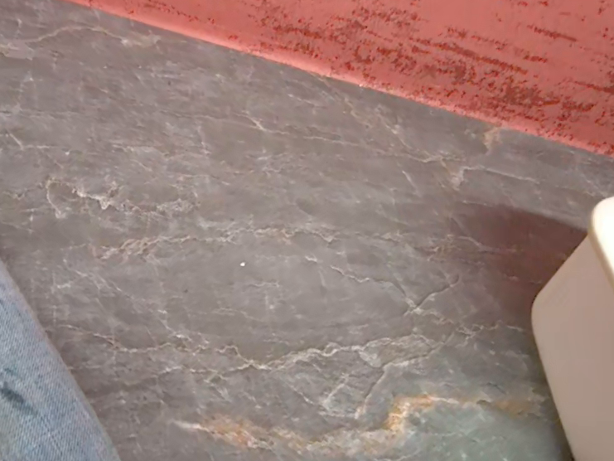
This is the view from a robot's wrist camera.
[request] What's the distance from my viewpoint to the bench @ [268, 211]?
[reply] In this image, the depth of the bench @ [268, 211] is roughly 32.8 cm.
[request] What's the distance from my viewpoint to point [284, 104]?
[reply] In this image, the depth of point [284, 104] is roughly 41.2 cm.
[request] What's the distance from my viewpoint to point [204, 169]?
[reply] In this image, the depth of point [204, 169] is roughly 33.0 cm.
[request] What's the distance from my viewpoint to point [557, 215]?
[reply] In this image, the depth of point [557, 215] is roughly 44.4 cm.
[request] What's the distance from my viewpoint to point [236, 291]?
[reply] In this image, the depth of point [236, 291] is roughly 27.8 cm.
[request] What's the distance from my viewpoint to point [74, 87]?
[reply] In this image, the depth of point [74, 87] is roughly 33.1 cm.
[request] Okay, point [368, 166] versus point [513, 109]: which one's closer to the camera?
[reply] Between point [368, 166] and point [513, 109], the one that comes first in depth is point [368, 166].
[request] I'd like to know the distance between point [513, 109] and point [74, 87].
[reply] From point [513, 109] to point [74, 87] it is 36.6 cm.
